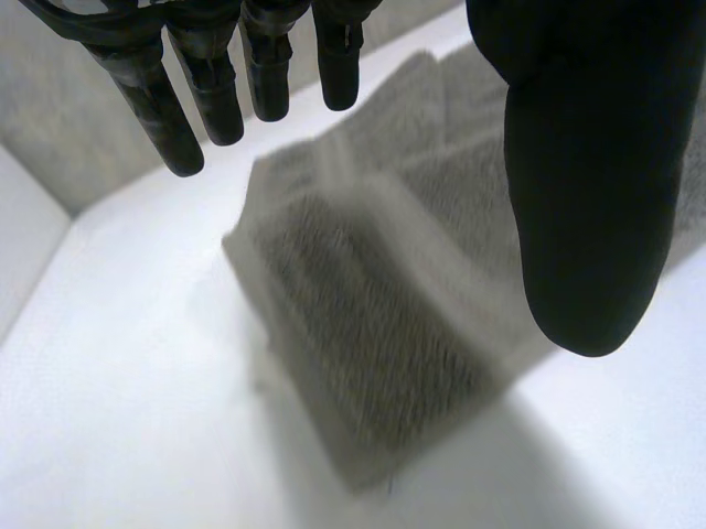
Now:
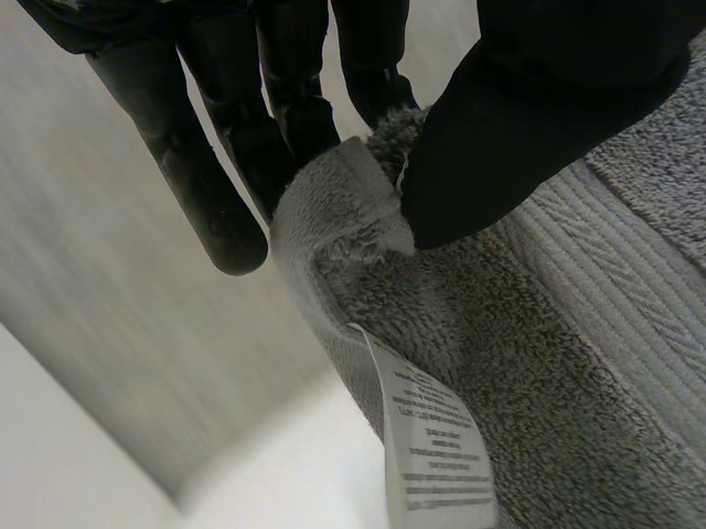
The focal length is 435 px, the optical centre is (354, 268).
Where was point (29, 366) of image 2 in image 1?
out of view
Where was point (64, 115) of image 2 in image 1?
out of view
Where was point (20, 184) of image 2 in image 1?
out of view
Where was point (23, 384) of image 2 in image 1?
out of view
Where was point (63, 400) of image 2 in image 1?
out of view
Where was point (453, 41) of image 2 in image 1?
out of view
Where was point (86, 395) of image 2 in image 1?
out of view
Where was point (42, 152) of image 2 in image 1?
out of view
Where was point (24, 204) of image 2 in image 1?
out of view
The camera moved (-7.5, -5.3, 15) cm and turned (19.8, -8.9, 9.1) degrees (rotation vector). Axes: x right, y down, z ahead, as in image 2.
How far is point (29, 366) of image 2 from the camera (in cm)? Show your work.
Match in image 1: out of view, so can't triangulate
Depth ≈ 49.8 cm
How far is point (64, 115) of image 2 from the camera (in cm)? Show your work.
Match in image 1: out of view, so can't triangulate
Depth ≈ 49.5 cm
